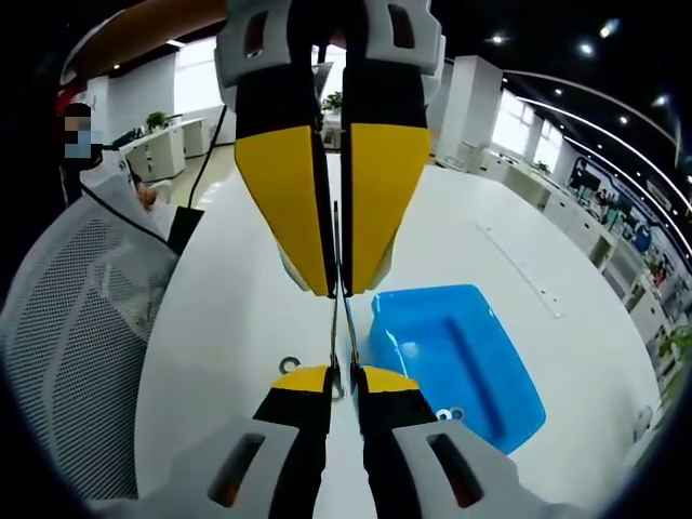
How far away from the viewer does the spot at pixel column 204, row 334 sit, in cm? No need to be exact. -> Roughly 19cm.
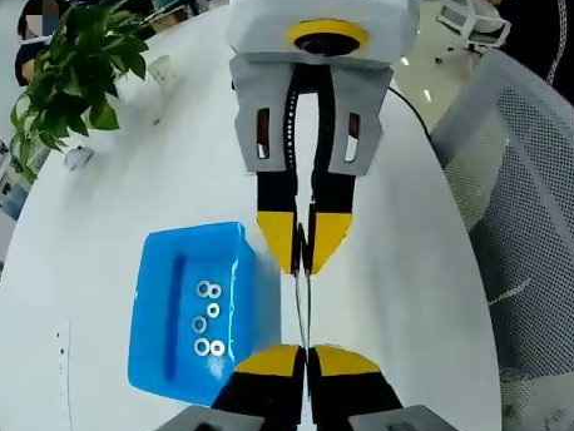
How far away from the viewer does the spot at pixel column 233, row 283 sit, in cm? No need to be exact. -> Roughly 22cm.
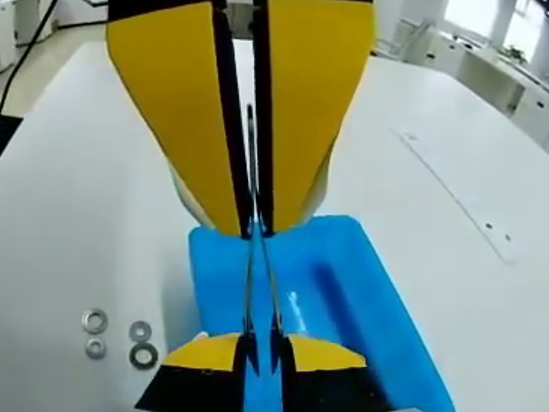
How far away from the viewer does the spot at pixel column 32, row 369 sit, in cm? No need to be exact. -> Roughly 14cm.
